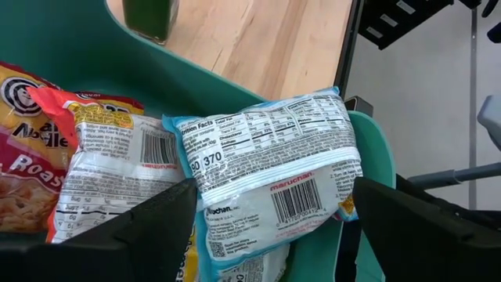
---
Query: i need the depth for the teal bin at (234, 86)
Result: 19.9 cm
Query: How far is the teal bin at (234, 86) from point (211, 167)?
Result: 7.4 cm
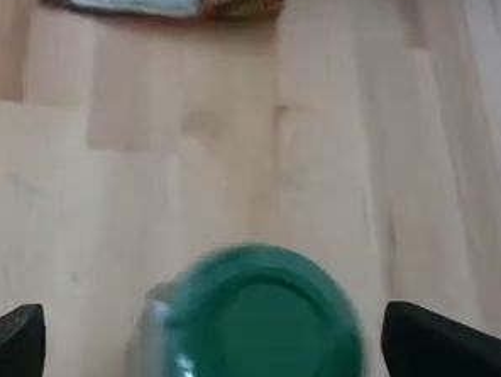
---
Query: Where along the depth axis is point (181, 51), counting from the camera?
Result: 27.5 cm
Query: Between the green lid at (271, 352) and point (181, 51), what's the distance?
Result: 19.6 cm
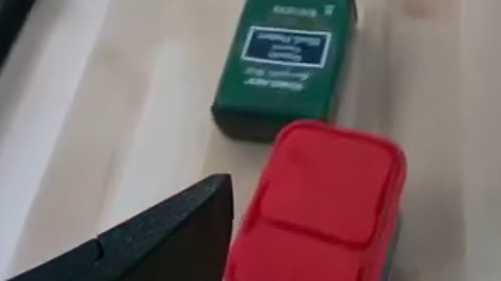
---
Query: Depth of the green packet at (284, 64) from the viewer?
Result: 25.4 cm
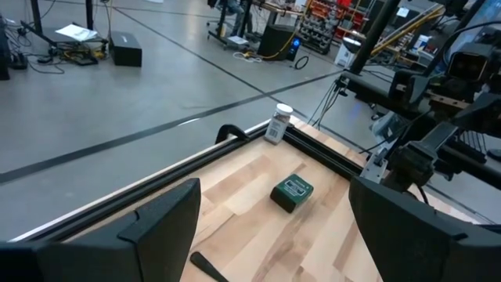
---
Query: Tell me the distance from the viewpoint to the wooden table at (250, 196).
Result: 52.2 cm
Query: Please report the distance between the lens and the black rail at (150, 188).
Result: 44.9 cm
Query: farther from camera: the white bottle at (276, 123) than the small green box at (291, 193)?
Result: yep
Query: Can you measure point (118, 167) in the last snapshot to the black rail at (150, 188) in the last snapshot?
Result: 136.2 cm
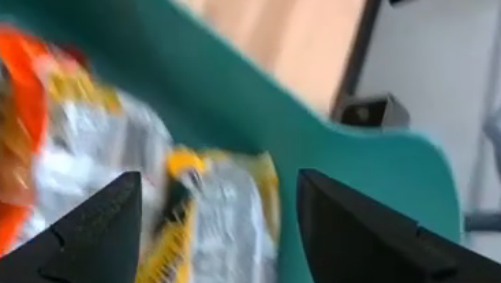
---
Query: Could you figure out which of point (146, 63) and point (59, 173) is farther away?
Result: point (146, 63)
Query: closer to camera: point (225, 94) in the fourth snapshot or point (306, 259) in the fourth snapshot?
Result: point (306, 259) in the fourth snapshot
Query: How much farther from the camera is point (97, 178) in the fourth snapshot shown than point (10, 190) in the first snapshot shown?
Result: 137.7 cm
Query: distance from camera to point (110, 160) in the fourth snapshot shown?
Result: 165.7 cm
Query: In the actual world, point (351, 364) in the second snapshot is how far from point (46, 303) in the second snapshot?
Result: 13.5 cm
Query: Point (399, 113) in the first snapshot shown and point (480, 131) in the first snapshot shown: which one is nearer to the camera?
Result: point (399, 113) in the first snapshot shown
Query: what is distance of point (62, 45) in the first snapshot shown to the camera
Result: 17.8 cm
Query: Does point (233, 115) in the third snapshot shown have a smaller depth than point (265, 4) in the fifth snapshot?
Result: yep
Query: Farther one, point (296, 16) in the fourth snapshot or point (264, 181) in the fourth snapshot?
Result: point (296, 16) in the fourth snapshot
